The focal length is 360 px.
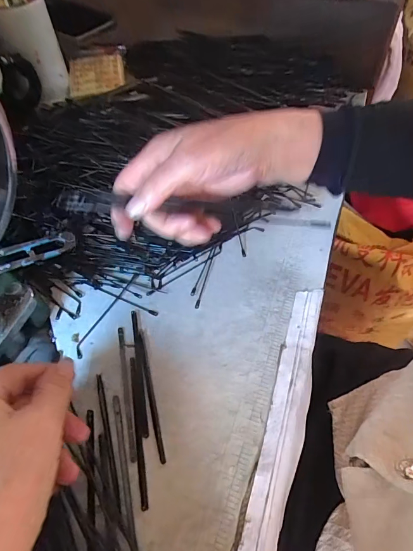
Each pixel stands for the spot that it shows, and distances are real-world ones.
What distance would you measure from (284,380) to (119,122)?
31.2 cm

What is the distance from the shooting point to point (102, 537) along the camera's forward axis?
0.674 ft

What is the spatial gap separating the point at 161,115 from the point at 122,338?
28.2 centimetres

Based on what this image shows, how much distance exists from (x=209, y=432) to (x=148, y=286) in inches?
5.21

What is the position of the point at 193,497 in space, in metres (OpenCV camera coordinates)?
(-0.008, 0.139, 0.223)

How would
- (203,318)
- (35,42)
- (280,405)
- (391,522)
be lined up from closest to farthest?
(391,522), (280,405), (203,318), (35,42)

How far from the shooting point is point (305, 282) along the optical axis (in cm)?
31.2

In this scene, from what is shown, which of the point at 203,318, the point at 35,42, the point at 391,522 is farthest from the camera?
the point at 35,42

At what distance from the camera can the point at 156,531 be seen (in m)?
0.21

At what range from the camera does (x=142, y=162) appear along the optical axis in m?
0.26

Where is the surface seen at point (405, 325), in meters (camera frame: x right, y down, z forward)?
(0.402, 0.102, 0.721)

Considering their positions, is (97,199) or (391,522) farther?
(97,199)

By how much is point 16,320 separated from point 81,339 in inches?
1.98

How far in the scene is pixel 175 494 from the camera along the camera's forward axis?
0.735 feet

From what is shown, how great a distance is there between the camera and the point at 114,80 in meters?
0.48

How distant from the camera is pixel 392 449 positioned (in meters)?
0.21

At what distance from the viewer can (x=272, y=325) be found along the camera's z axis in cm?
28.9

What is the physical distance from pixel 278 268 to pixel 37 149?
0.25 m

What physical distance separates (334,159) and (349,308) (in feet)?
1.47

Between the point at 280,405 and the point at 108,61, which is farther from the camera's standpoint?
the point at 108,61

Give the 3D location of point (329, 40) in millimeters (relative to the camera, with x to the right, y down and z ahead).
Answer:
(166, -318, 483)

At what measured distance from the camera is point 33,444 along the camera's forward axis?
6.51 inches

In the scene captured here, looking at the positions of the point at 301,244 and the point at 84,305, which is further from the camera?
the point at 301,244
